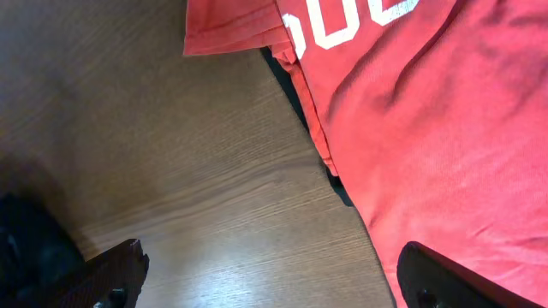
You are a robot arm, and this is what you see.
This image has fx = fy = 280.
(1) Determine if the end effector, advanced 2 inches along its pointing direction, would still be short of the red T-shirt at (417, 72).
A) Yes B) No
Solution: A) Yes
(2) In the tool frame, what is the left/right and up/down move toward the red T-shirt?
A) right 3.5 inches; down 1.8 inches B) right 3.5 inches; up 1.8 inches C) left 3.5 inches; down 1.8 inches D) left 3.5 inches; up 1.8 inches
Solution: B) right 3.5 inches; up 1.8 inches
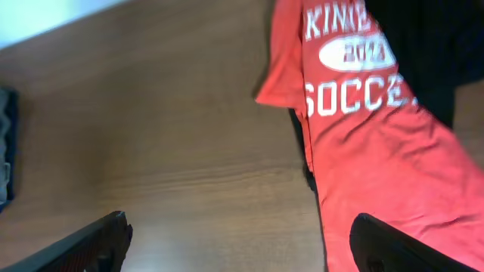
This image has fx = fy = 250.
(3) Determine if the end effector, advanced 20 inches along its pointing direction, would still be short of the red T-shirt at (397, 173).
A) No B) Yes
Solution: A) No
